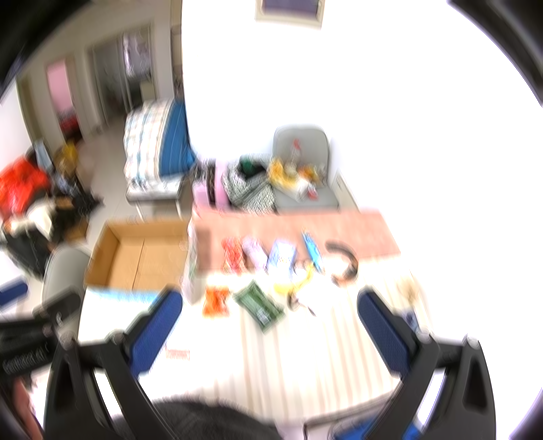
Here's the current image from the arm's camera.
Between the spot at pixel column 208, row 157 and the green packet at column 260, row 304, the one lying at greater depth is the spot at pixel column 208, row 157.
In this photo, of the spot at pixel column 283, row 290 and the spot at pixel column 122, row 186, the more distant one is the spot at pixel column 122, row 186.
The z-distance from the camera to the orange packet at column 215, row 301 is 507 mm.
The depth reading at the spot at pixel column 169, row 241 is 608 mm.
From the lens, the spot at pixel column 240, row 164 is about 1338 mm away.
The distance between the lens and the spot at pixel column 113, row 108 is 2915 mm.
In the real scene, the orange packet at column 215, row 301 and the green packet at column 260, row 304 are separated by 115 mm, point to point.
